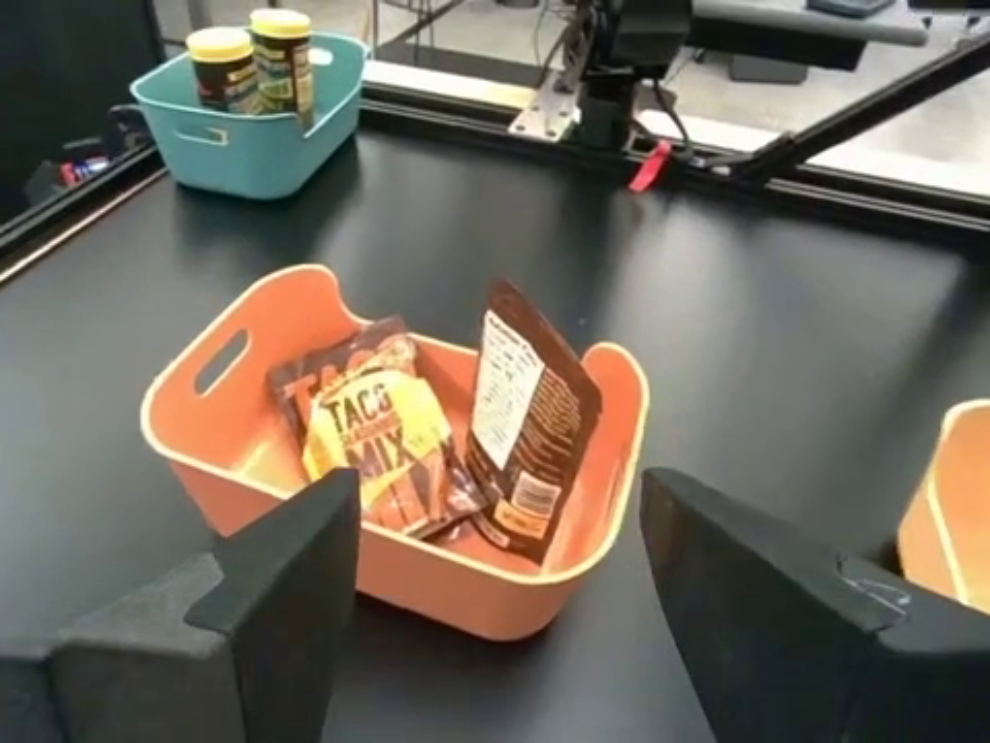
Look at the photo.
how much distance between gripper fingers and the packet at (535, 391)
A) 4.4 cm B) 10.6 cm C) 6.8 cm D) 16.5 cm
D
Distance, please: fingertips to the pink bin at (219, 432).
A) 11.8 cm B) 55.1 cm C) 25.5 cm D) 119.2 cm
C
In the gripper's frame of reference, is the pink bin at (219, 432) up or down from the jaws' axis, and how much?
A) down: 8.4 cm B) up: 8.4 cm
A
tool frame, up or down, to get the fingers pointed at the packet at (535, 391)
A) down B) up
A
